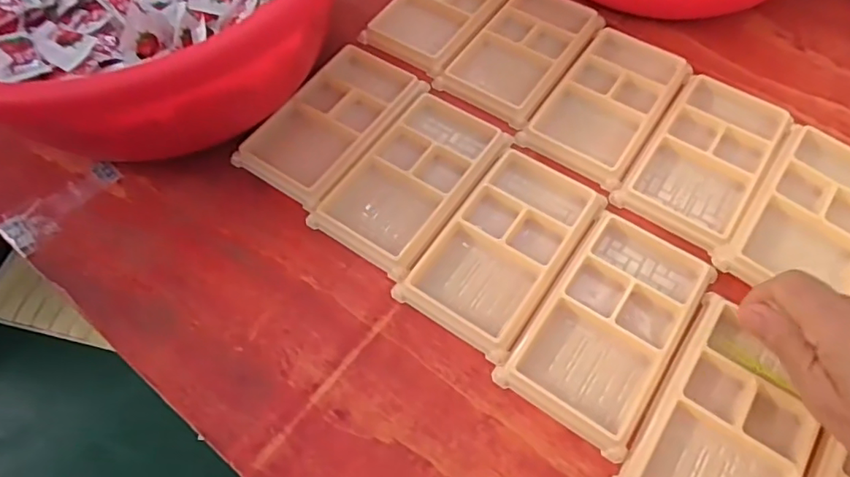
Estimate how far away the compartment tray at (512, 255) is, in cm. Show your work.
Edges: (551, 168), (445, 328)
Real size: about 12.3 cm
Size in pixels = sqrt((551 - 445)^2 + (328 - 168)^2) = 192 px
Focal length: about 550 px
Depth = focal length * real size / size in pixels = 550 * 12.3 / 192 = 35.2 cm
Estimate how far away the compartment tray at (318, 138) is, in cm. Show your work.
Edges: (390, 63), (271, 185)
Real size: about 12.6 cm
Size in pixels = sqrt((390 - 271)^2 + (185 - 63)^2) = 170 px
Depth = focal length * real size / size in pixels = 550 * 12.6 / 170 = 40.8 cm
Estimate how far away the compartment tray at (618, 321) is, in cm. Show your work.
Edges: (672, 245), (553, 418)
Real size: about 12.6 cm
Size in pixels = sqrt((672 - 553)^2 + (418 - 245)^2) = 210 px
Depth = focal length * real size / size in pixels = 550 * 12.6 / 210 = 33.0 cm
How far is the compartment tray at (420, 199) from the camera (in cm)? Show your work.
Edges: (465, 111), (354, 252)
Real size: about 12.3 cm
Size in pixels = sqrt((465 - 354)^2 + (252 - 111)^2) = 179 px
Depth = focal length * real size / size in pixels = 550 * 12.3 / 179 = 37.8 cm
